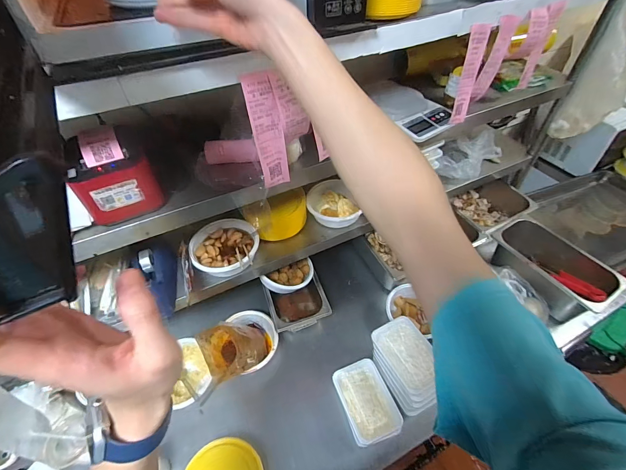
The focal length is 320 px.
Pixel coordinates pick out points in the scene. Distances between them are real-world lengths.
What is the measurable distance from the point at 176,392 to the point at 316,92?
2.745 ft

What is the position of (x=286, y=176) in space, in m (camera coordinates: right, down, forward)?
(-0.052, -0.115, 0.623)

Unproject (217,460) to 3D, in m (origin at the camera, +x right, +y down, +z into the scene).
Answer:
(-0.200, 0.472, 0.682)

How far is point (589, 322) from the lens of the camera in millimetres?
922

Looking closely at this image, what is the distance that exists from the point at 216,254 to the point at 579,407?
28.66 inches

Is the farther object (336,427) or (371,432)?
(336,427)

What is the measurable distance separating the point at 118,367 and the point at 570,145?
168.3 cm

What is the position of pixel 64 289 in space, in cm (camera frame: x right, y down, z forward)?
(-12.7, 2.7, 16.5)

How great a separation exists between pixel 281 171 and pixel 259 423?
2.153 feet

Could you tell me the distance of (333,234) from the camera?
0.873m

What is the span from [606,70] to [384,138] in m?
0.908

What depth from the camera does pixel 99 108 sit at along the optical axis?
43.1cm

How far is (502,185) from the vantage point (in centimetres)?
113.0

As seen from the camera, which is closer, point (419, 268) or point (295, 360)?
point (419, 268)

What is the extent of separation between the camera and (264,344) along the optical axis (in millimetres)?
895

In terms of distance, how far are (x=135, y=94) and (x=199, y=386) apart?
2.357 ft

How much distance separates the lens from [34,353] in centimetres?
16.9

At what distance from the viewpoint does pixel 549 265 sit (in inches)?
40.47

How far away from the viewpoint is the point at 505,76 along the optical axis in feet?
2.924

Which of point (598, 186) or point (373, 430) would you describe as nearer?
point (373, 430)

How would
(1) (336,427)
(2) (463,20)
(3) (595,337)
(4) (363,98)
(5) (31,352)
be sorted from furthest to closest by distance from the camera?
(3) (595,337), (1) (336,427), (2) (463,20), (4) (363,98), (5) (31,352)

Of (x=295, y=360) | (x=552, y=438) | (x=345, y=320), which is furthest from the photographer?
(x=345, y=320)

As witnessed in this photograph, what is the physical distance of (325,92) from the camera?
11.70 inches
